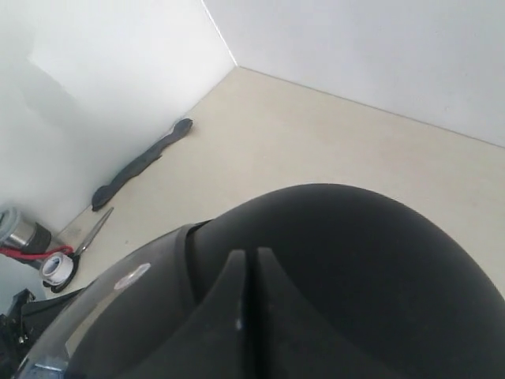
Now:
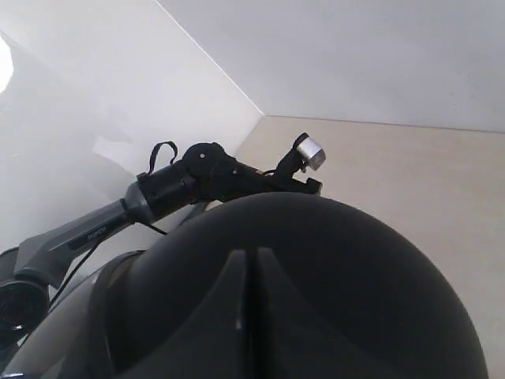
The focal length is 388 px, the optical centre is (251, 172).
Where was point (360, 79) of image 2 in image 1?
[362, 57]
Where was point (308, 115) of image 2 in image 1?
[289, 78]
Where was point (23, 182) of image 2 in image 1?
out of view
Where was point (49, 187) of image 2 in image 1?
out of view
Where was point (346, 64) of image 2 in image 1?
[355, 38]
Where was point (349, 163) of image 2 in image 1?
[326, 138]
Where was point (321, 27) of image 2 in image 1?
out of view
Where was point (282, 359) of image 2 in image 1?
on the gripper
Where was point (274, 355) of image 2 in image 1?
on the gripper
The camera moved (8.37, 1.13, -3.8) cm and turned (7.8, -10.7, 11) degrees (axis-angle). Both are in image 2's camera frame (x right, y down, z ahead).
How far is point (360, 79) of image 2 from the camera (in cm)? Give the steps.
Match in image 1: (362, 57)
Lens distortion: small
Corrected for the turn = (362, 57) rotated by (-7.8, 10.7, -11) degrees = (419, 80)
Shift in x = 419 - 360 = 59 px
Pixels from centre = 419 - 251 = 168 px
Depth = (focal length * move right - pixels from centre * move ahead) / shift = (388 * 8.37 - 168 * (-3.8)) / 59 = (3247.56 - (-638.4)) / 59 = 3885.96 / 59 = 65.9 cm
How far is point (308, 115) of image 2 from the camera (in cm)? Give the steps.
Match in image 1: (289, 78)
Lens distortion: small
Corrected for the turn = (289, 78) rotated by (-7.8, 10.7, -11) degrees = (348, 118)
Shift in x = 348 - 308 = 40 px
Pixels from centre = 348 - 251 = 97 px
Depth = (focal length * move right - pixels from centre * move ahead) / shift = (388 * 8.37 - 97 * (-3.8)) / 40 = (3247.56 - (-368.6)) / 40 = 3616.16 / 40 = 90.4 cm
